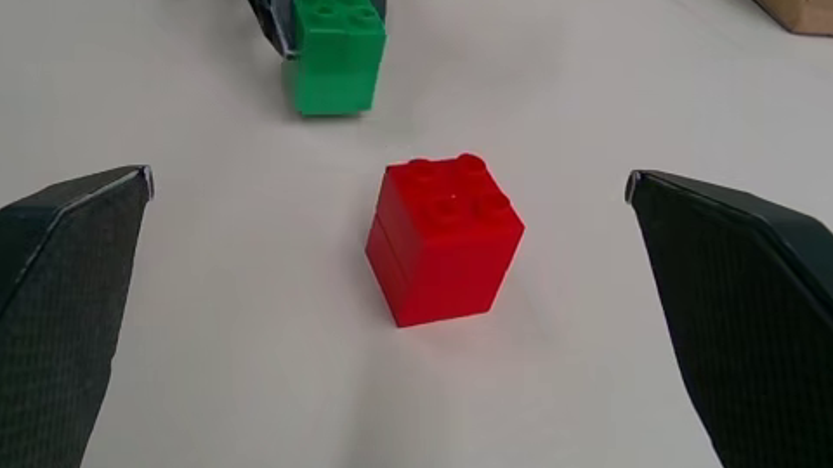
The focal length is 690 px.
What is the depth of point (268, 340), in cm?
19.7
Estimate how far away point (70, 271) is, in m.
0.073
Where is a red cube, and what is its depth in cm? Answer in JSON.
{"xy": [448, 231], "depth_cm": 18.6}
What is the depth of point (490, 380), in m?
0.196
